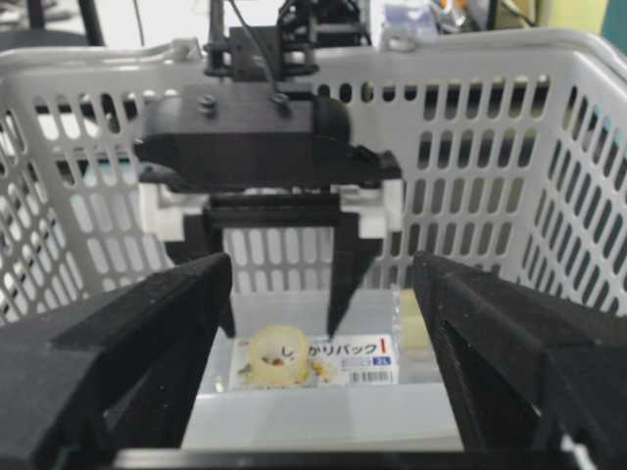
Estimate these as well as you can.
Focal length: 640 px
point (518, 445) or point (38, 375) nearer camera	point (38, 375)
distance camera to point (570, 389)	3 inches
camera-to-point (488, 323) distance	4 inches
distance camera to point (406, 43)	16 inches
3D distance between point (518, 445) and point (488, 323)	1 inch
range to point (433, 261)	5 inches
